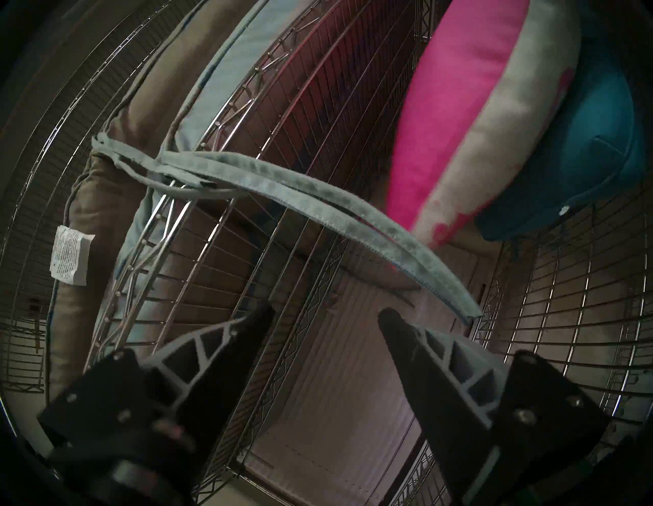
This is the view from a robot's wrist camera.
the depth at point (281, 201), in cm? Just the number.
13.5
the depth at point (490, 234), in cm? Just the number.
45.7
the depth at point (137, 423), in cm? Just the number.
4.6
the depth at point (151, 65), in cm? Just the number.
25.8
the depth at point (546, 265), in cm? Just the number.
33.5
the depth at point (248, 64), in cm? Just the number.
21.3
